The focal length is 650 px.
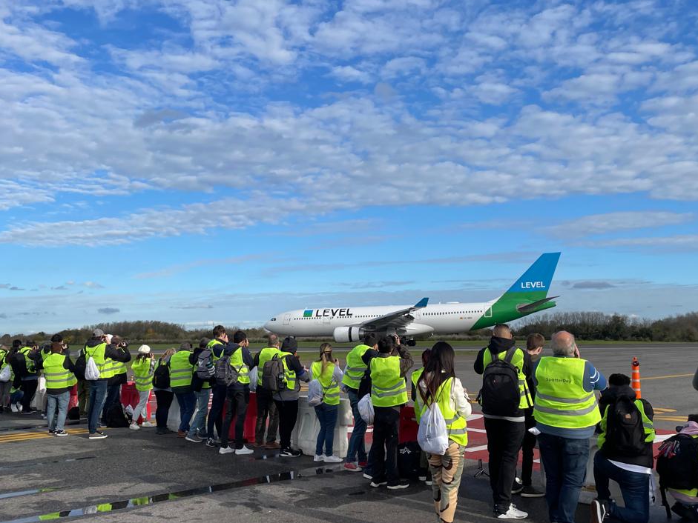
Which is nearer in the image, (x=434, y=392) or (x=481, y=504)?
(x=434, y=392)

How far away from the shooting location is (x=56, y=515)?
23.1ft

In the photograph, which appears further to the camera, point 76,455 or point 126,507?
point 76,455

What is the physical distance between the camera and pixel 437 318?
51.9 meters

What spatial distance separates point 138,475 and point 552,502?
18.7 feet

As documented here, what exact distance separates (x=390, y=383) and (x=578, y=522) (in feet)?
8.64

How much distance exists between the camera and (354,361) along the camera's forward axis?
975 cm

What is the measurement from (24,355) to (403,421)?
11954 millimetres

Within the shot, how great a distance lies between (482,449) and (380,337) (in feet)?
11.2

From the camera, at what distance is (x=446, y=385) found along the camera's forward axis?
250 inches

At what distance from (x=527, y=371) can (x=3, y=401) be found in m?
15.7

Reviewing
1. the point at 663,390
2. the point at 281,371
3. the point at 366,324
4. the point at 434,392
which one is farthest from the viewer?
the point at 366,324

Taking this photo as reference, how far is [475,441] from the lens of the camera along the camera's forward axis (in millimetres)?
11493

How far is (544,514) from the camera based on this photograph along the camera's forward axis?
7212 millimetres

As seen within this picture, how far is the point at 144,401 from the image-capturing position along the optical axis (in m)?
13.7

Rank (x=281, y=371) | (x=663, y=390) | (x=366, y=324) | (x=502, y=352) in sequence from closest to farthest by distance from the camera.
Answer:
(x=502, y=352) → (x=281, y=371) → (x=663, y=390) → (x=366, y=324)

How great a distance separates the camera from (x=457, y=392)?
6.32 m

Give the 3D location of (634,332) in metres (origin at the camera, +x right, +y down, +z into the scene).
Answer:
(32.49, 8.18, 75.33)

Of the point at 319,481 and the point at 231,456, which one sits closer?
the point at 319,481

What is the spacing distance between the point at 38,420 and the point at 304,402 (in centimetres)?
848

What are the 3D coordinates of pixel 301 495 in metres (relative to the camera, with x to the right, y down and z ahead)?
(-0.59, 2.93, 7.97)

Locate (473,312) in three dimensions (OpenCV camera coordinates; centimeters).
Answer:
(969, 408, 5102)

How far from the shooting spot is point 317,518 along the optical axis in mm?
6956
